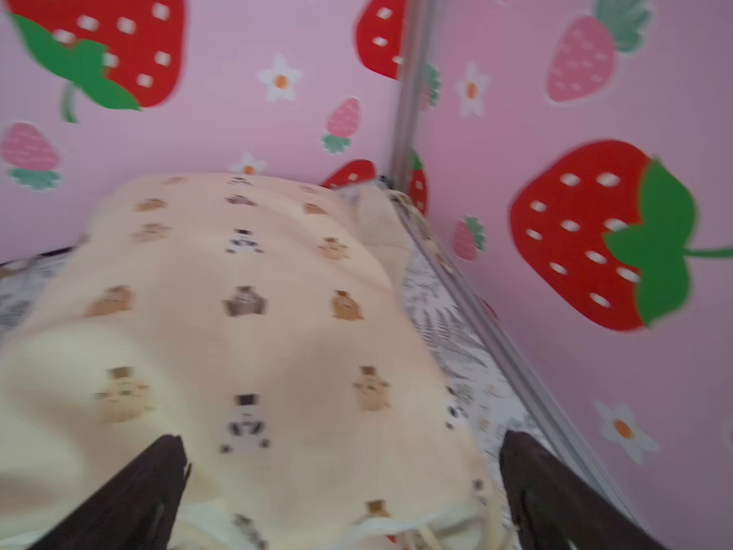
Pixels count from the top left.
(1) From the point at [176, 101], how far is the point at [396, 202], in millimeters? Just the number.
Solution: 382
(2) Give the depth of the point at [4, 455] relative to the camera. I need it in millimeters. Just the number.
Solution: 157
(3) From this vantage point, how far off is the point at [396, 202], in millimeters? Just the number.
Solution: 620
(4) Measure the straight-line distance from the point at [108, 16] to the point at [4, 455]. I need it in millimeters. Just the number.
Solution: 415
(5) From where this photo was taken, how far away is the point at [176, 101], in millimeters? Just the number.
Solution: 423
(6) Say how far the point at [705, 547] is from the point at [479, 15]. I need it in millimeters. Just the number.
Solution: 554
(7) what is distance of the point at [517, 176] to the camera
I need it in millimeters. Just the number.
Solution: 424
(8) 600 mm: is the point at [705, 547] farther than that from the camera? Write 1 for yes and 0 for no.
Solution: 0
